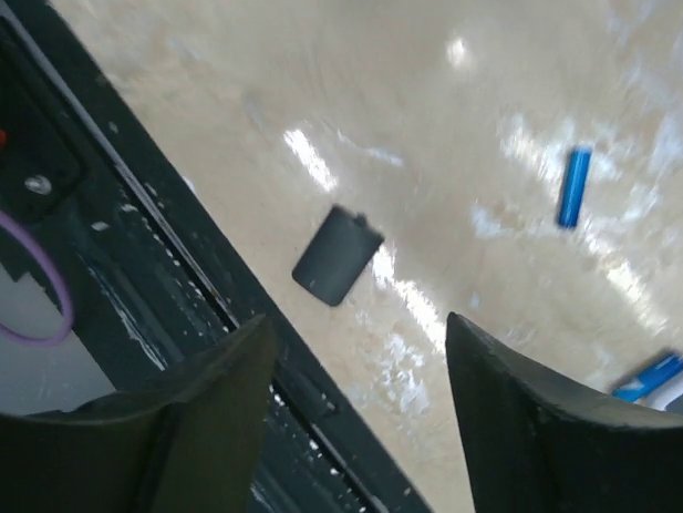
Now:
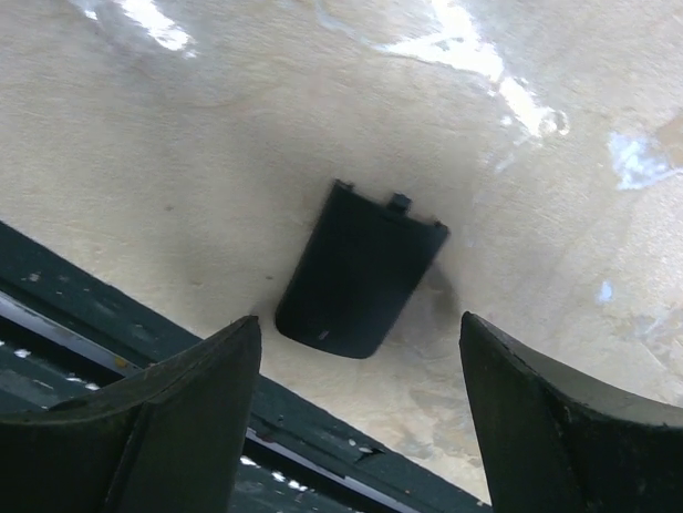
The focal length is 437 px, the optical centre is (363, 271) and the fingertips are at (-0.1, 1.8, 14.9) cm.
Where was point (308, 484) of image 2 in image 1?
[287, 403]
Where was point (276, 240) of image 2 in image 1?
[303, 230]
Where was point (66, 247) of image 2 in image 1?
[215, 218]
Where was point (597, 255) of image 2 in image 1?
[467, 274]
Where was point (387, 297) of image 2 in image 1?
[349, 269]
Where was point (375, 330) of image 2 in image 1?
[341, 289]
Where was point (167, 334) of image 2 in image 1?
[241, 281]
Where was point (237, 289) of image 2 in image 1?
[279, 252]
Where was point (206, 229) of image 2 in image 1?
[274, 217]
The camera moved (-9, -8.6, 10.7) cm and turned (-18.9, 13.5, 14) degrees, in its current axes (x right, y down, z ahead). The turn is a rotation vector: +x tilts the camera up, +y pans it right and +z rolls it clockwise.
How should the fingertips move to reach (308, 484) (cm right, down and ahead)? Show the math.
In image 1: (287, 403)
Lens distortion: small
Corrected for the turn = (287, 403) rotated by (18.9, -13.5, -14) degrees = (199, 287)
Disparity in y = 287 - 484 = -197 px
Pixels from centre = 287 - 271 = 16 px
Depth = (focal length · move down - pixels from centre · move ahead) / disparity = (437 · (-8.6) - 16 · 10.7) / (-197) = (-3758.2 - 171.2) / (-197) = -3929.4 / (-197) = 19.9 cm
Right of the camera = (x - centre x) · depth / focal length = (308 - 363) · 19.9 / 437 = -2.5 cm
Down from the camera = (y - centre y) · depth / focal length = (484 - 271) · 19.9 / 437 = 9.7 cm
Offset = (right, down, depth) - fingertips = (-2.5, 9.7, 19.9) - (-0.1, 1.8, 14.9) = (-2.4, 7.9, 5.0) cm
Would the fingertips close on that exact spot? no
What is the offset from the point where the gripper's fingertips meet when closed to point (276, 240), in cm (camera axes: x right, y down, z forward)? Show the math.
In image 1: (303, 230)
Lens distortion: small
Corrected for the turn = (303, 230) rotated by (18.9, -13.5, -14) degrees = (153, 100)
Disparity in y = 100 - 240 = -140 px
Pixels from centre = 100 - 271 = -171 px
Depth = (focal length · move down - pixels from centre · move ahead) / disparity = (437 · (-8.6) - (-171) · 10.7) / (-140) = (-3758.2 - (-1829.7)) / (-140) = -1928.5 / (-140) = 13.8 cm
Right of the camera = (x - centre x) · depth / focal length = (276 - 363) · 13.8 / 437 = -2.7 cm
Down from the camera = (y - centre y) · depth / focal length = (240 - 271) · 13.8 / 437 = -1.0 cm
Offset = (right, down, depth) - fingertips = (-2.7, -1.0, 13.8) - (-0.1, 1.8, 14.9) = (-2.6, -2.8, -1.1) cm
Would the fingertips close on that exact spot? no
